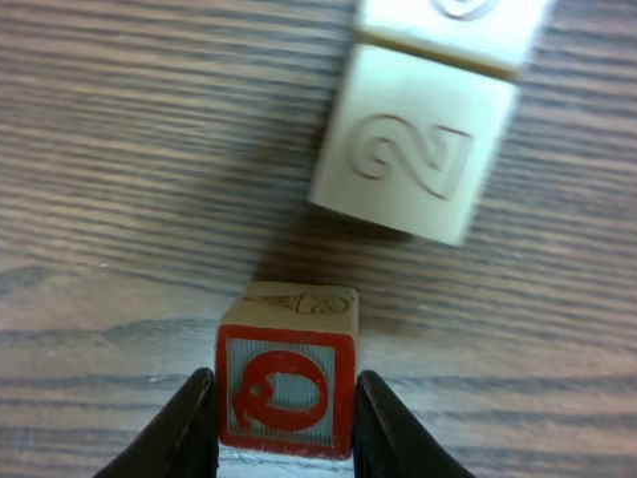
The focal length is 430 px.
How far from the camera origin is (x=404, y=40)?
0.076 metres

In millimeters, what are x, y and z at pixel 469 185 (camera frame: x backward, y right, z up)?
(-80, 27, 10)

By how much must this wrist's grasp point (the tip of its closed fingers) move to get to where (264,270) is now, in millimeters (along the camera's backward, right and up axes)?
(-23, -7, 26)

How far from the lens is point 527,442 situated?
123 millimetres

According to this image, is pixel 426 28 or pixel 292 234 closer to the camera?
pixel 426 28

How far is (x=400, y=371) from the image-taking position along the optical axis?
12.1 centimetres

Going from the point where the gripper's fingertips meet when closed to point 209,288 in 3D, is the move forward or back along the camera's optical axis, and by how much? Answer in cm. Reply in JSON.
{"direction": "forward", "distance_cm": 2.5}

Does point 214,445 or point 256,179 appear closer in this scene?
point 214,445

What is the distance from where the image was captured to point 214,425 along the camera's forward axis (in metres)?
0.084

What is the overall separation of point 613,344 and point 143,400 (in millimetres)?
131

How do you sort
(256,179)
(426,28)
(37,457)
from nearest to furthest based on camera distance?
(426,28) → (256,179) → (37,457)

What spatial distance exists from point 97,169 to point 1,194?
3.1 cm

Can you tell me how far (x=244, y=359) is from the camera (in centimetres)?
8.7

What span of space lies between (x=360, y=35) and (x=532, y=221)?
0.065 meters

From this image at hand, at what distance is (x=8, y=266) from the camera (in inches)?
4.77

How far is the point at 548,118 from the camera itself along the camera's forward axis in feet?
0.348

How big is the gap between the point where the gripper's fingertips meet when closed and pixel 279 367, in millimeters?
12

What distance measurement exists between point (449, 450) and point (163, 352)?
0.284ft

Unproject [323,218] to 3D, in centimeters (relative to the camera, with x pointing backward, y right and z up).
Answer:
(-11.4, 0.1, 0.5)

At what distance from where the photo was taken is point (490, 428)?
12.3cm

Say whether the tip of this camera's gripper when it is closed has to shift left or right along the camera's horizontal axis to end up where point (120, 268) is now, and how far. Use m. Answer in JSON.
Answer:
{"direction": "left", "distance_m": 0.049}

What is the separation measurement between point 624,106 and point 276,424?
0.106 metres

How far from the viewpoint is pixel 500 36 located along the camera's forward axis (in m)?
0.075

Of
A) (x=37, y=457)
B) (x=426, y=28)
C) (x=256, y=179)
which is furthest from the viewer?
(x=37, y=457)

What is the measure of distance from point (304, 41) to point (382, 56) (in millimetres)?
36

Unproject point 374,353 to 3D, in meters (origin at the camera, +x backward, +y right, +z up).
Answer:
(-0.120, 0.015, -0.032)

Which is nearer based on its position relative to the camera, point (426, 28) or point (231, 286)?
point (426, 28)
